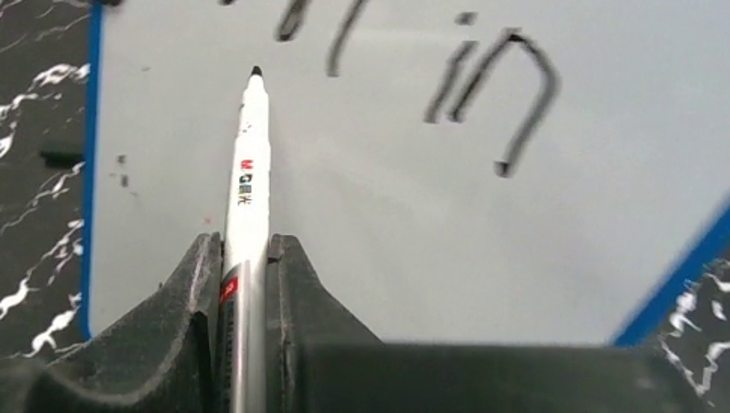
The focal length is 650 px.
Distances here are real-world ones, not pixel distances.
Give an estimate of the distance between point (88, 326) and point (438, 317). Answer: The direct distance between point (88, 326) and point (438, 317) works out to 8.1 inches.
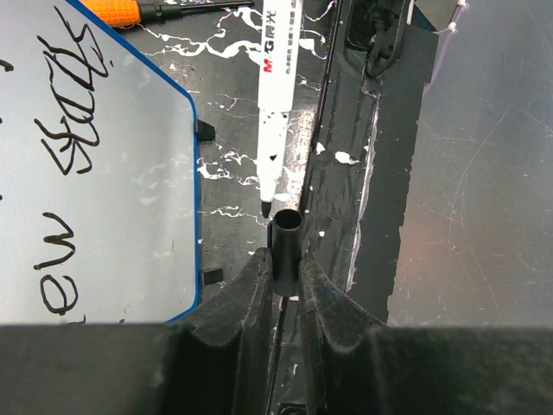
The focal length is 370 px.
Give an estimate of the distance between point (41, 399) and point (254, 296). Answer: The direct distance between point (41, 399) and point (254, 296) works out to 2.6 inches.
